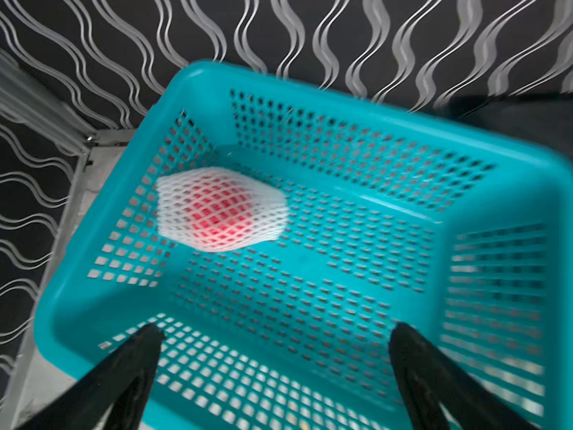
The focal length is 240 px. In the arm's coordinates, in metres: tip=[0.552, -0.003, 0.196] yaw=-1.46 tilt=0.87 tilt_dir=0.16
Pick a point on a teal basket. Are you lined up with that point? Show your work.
Teal basket: at (439, 233)
Spot straight below the gripper: (286, 322)
Offset right in the image ≈ 0.176 m
Offset up in the image ≈ 0.087 m
Image right, in the arm's axes = (cos(yaw), sin(yaw)) = (cos(-1.46), sin(-1.46)) = (0.111, -0.994)
Image up, in the arm's axes = (-sin(yaw), cos(yaw)) = (0.994, 0.111)
Move = offset right * image right + offset up * image up = 0.176 * (0.111, -0.994) + 0.087 * (0.994, 0.111) = (0.106, -0.165) m
New position = tip + move = (0.552, -0.003) + (0.106, -0.165) = (0.658, -0.168) m
Length of the move = sqrt(0.106^2 + (-0.165)^2) = 0.196 m
Lined up (within 0.02 m)? 0.196 >= 0.02, so no
